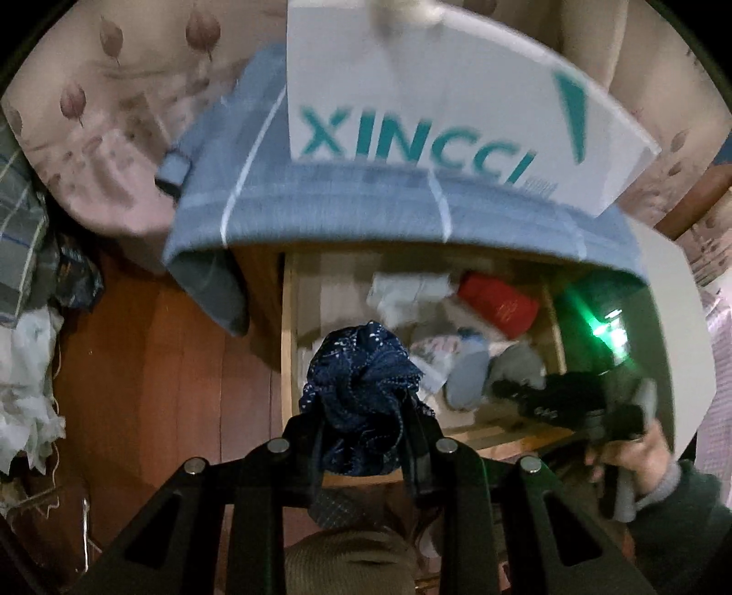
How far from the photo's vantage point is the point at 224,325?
0.34m

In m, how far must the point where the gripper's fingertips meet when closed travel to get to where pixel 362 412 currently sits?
0.03

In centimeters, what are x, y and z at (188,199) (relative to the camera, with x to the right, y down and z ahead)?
(-10.9, -7.3, 14.3)

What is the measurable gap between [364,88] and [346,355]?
0.14 m

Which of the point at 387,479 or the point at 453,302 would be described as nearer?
the point at 387,479

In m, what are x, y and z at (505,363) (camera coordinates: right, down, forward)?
(0.157, 0.053, 0.273)

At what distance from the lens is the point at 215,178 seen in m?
0.15

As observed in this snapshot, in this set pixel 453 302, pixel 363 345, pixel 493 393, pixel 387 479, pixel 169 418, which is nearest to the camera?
pixel 363 345

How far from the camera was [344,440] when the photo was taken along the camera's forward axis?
0.327 ft

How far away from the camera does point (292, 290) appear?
11.90 inches

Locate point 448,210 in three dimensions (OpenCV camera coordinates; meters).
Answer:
(0.052, -0.062, 0.152)

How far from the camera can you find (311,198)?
0.15m

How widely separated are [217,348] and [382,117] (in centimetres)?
59.4

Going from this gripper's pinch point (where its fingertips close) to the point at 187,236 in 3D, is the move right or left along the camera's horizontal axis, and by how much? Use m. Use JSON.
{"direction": "left", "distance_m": 0.098}

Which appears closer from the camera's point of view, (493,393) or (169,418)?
(493,393)

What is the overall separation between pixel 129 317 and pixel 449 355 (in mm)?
772

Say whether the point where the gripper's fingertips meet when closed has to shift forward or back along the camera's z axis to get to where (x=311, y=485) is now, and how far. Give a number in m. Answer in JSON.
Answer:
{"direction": "back", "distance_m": 0.063}

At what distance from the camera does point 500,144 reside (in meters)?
0.14

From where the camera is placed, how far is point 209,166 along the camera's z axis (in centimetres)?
15.4

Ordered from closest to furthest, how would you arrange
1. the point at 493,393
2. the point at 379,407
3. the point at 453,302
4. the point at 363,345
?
1. the point at 379,407
2. the point at 363,345
3. the point at 493,393
4. the point at 453,302

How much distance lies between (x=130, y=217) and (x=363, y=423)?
0.59 metres

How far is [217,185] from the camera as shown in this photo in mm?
148

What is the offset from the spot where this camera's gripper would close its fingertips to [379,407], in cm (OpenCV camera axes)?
(0.7, 0.1, -2.8)

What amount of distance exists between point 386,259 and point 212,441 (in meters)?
0.52

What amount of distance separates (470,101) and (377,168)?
7.6 centimetres

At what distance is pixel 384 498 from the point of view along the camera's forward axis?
519 millimetres

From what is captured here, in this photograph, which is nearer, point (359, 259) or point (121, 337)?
point (359, 259)
